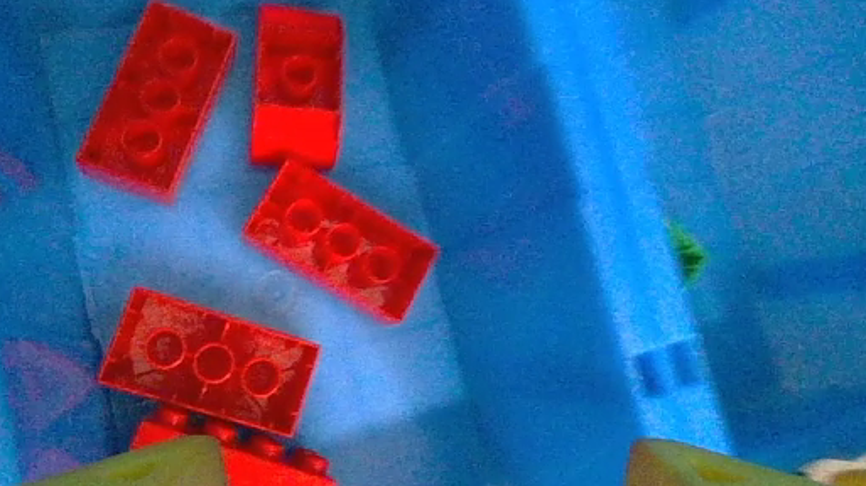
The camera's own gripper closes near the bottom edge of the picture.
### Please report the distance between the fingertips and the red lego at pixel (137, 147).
17 centimetres

